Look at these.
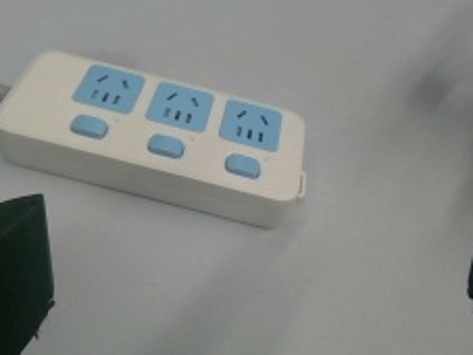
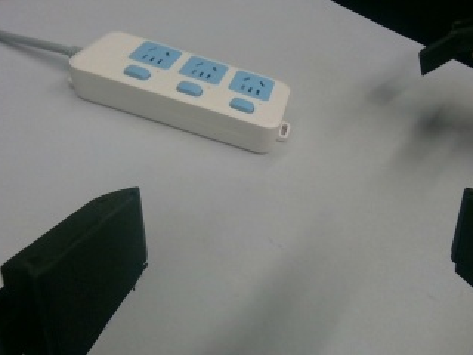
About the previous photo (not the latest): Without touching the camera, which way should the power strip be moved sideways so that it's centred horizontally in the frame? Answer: right
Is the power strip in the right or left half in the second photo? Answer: left
